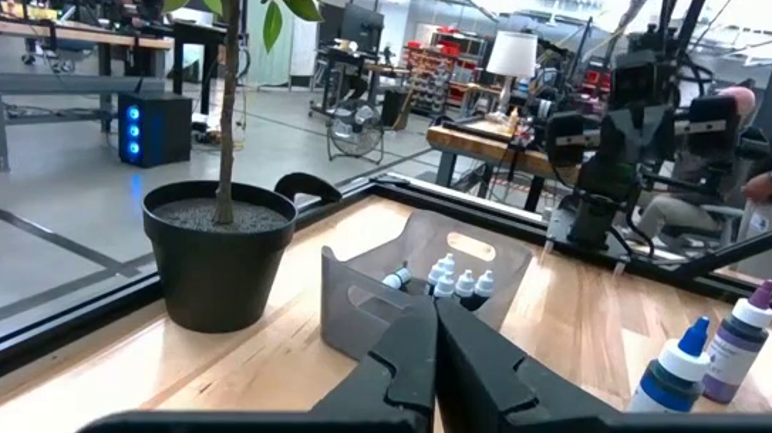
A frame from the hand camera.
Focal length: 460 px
If the purple-capped bottle at (740,338) and the white cap at (465,281) got mixed up and traded places, where would the purple-capped bottle at (740,338) sit relative to the white cap at (465,281) afterward, right or left? Answer: left
Would a depth camera at this viewpoint give the white cap at (465,281) a greater depth reading than the blue-capped bottle at (670,388)? Answer: yes
If someone said the blue-capped bottle at (670,388) is nearer the camera than the white cap at (465,281), would they be wrong or right? Answer: right
Starting your eye at the blue-capped bottle at (670,388) in the image and moving it to the white cap at (465,281), does your gaze move left or right? Answer: left
